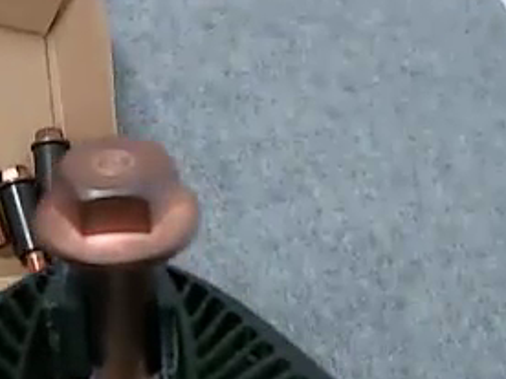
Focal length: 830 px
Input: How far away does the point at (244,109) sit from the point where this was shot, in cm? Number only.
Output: 55
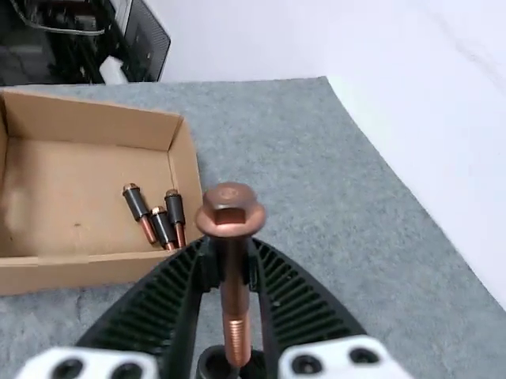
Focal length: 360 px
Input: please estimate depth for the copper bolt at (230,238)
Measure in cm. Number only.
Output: 12
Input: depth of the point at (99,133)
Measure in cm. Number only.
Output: 47
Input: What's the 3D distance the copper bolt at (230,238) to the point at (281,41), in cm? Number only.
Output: 75
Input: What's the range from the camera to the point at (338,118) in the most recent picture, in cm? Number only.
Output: 73
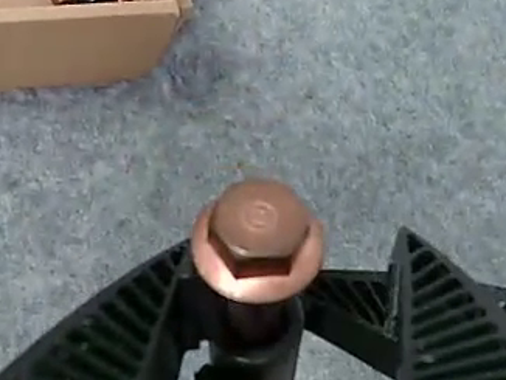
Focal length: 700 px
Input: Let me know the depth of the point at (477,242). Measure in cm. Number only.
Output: 39
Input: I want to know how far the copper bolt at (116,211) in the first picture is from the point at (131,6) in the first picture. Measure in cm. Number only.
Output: 46
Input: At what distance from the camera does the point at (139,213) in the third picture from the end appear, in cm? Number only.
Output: 12
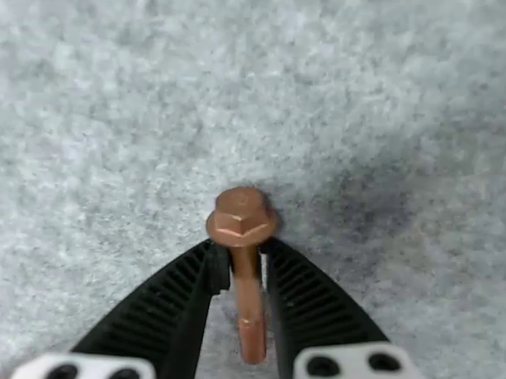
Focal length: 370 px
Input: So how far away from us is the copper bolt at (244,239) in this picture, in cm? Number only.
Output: 10
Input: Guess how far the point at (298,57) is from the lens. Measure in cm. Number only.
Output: 9
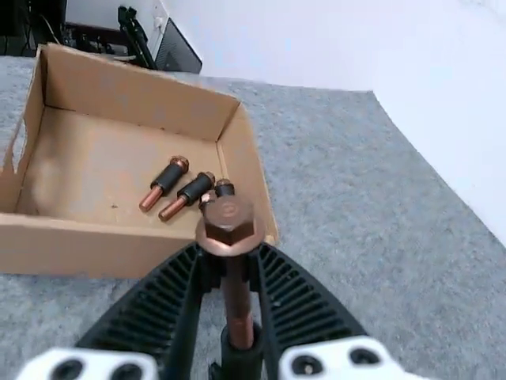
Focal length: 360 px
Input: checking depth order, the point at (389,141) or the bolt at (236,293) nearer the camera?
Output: bolt at (236,293)
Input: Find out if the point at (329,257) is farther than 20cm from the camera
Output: yes
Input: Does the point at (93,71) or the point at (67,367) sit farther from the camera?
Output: point at (93,71)
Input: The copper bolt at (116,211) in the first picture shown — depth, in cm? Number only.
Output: 11
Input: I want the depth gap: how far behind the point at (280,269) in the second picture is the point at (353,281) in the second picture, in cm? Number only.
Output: 38
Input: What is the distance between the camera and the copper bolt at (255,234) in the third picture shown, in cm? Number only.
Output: 11
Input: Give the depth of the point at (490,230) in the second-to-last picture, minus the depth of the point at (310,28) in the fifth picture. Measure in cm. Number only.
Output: -58
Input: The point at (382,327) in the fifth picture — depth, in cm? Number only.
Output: 34
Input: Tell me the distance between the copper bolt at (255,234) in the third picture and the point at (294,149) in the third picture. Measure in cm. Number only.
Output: 27
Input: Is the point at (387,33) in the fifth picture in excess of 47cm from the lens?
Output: yes
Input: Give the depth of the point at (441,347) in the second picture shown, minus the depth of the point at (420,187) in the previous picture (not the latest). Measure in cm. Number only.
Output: 35
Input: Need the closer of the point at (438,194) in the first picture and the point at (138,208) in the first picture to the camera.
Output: point at (138,208) in the first picture
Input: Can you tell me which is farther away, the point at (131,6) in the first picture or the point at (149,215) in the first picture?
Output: point at (131,6) in the first picture
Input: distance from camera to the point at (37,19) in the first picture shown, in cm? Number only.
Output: 48
